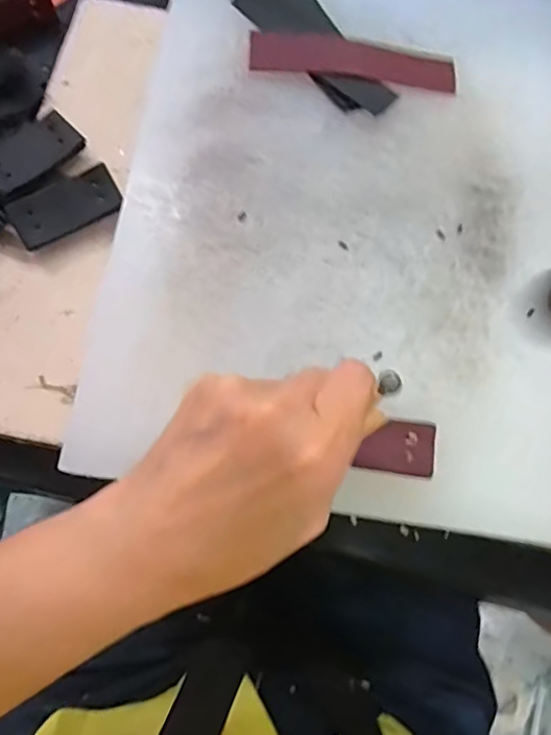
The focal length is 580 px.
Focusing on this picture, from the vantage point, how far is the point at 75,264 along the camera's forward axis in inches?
13.43

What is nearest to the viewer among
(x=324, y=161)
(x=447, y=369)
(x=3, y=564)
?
(x=3, y=564)

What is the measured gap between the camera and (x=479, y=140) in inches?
13.80

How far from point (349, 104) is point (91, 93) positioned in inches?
6.61

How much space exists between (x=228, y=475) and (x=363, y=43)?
0.979 feet

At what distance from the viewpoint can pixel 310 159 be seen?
34.6cm

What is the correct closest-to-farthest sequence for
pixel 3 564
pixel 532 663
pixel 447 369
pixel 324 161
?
pixel 3 564, pixel 447 369, pixel 324 161, pixel 532 663

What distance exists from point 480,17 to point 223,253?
239 millimetres

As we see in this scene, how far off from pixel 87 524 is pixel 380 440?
143mm

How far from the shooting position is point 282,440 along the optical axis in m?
0.204

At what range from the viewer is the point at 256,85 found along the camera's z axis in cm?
35.7

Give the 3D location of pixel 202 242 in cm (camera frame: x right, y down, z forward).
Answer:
(-4.1, -7.0, 32.6)

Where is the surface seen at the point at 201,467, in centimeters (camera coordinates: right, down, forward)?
(-2.7, 3.6, 21.2)

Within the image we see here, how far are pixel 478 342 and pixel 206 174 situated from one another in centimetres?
18.2

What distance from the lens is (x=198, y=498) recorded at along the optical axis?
0.210m

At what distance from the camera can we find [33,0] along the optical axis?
40.4 cm

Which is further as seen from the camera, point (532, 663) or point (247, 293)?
point (532, 663)

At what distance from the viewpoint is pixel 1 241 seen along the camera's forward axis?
0.341 meters

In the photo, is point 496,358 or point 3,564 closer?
point 3,564

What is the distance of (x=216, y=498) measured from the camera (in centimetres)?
20.9

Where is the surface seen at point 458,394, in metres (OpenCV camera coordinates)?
(0.098, 0.014, 0.310)

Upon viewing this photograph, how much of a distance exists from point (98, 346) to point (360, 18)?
0.267 m

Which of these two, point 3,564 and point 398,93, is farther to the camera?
point 398,93
